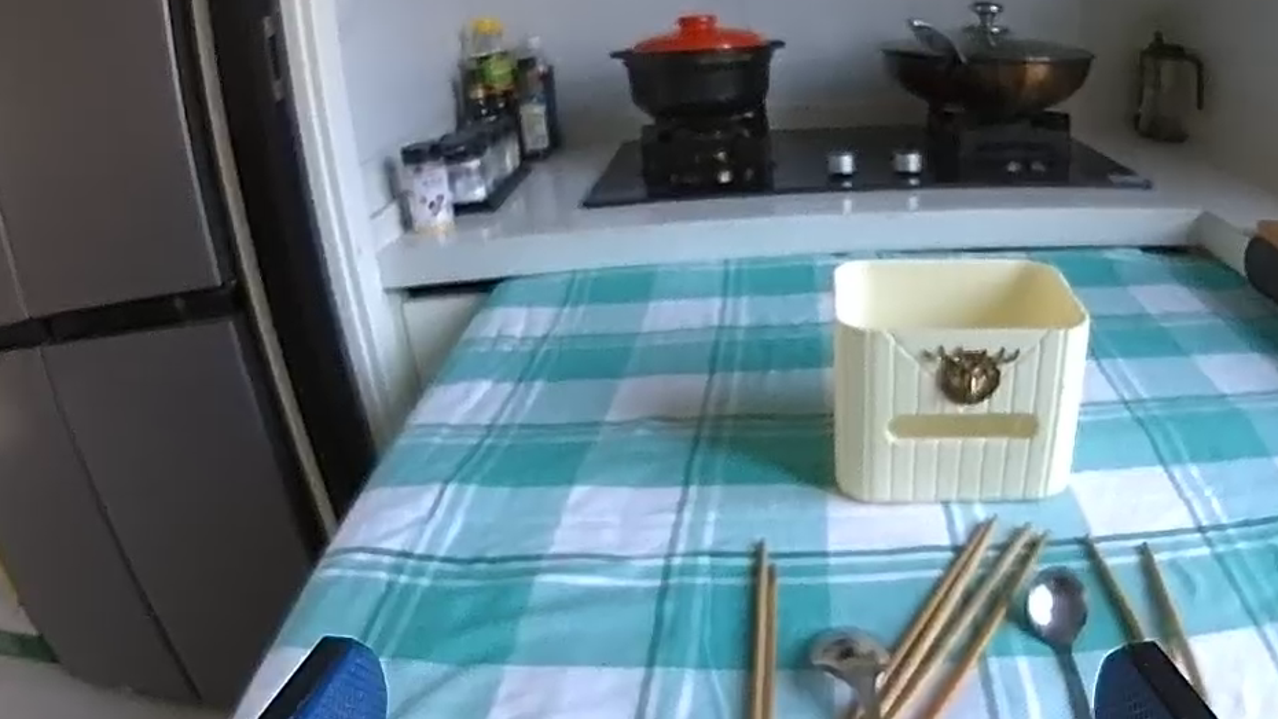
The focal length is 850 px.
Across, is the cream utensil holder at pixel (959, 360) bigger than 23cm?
No
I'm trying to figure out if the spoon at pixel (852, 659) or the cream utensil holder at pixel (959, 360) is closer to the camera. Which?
The spoon
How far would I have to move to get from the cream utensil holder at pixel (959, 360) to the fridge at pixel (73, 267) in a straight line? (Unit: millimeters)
Approximately 1133mm
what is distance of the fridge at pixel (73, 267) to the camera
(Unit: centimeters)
Approximately 89.7cm
